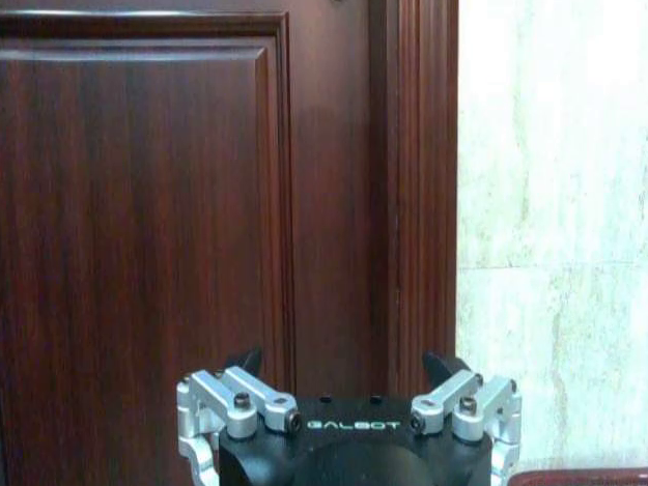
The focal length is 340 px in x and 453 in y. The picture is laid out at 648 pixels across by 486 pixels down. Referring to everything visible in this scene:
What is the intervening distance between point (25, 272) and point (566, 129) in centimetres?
72.7

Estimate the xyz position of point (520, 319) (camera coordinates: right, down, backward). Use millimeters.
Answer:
(246, 72, -417)

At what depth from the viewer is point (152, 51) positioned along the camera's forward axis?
464 mm

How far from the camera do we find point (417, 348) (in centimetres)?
39.6

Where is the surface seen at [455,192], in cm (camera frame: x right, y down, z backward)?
(14.9, -4.3, -38.0)

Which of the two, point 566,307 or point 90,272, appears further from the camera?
point 90,272

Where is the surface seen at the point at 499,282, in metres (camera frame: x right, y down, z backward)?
(0.216, 0.036, -0.412)

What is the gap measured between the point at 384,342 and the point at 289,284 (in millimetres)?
153

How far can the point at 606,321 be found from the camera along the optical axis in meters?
0.423

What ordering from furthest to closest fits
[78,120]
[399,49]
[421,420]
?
[78,120], [399,49], [421,420]

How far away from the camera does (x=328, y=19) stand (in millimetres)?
474

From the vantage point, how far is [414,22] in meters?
0.375

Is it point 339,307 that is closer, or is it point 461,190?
point 461,190

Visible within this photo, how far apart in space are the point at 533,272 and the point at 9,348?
0.713 metres

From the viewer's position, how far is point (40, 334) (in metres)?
0.483

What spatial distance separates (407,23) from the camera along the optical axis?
37.8cm

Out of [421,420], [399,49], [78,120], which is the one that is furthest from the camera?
[78,120]

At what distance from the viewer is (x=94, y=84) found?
46.4cm

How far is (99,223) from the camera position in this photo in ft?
1.566

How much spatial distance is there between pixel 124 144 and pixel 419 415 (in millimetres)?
490

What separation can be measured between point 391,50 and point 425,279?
20.5 cm

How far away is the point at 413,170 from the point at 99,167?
42.5 cm
